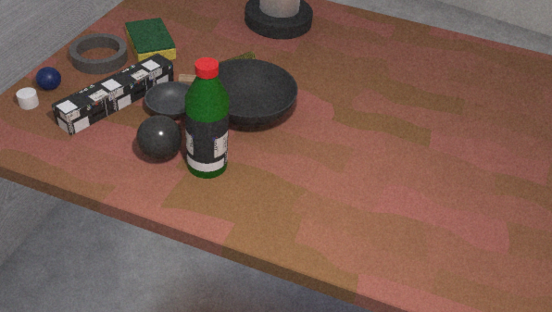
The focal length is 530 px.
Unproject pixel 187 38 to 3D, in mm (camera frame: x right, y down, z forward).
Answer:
(-177, -235, 1052)

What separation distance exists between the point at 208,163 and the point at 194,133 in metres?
0.056

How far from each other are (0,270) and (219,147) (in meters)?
1.008

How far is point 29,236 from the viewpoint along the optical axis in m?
1.528

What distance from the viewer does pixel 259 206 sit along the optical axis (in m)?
0.753

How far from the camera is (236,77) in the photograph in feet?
3.045

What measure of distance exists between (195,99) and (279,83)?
256 millimetres

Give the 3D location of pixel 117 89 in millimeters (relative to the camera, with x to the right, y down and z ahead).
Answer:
(-255, -107, 851)

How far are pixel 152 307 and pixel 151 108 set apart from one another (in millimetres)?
736

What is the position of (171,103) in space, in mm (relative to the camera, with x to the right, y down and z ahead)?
(-176, -89, 895)

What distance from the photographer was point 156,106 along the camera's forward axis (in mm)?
884

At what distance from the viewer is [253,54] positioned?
3.242 ft

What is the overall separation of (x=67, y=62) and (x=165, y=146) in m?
0.336

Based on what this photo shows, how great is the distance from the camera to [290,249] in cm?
70.5

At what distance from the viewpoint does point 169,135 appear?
2.504ft

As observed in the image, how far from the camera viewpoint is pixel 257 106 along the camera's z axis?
90.7 centimetres

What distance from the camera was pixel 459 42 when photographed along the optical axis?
1129mm

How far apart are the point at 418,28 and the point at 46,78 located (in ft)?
2.504
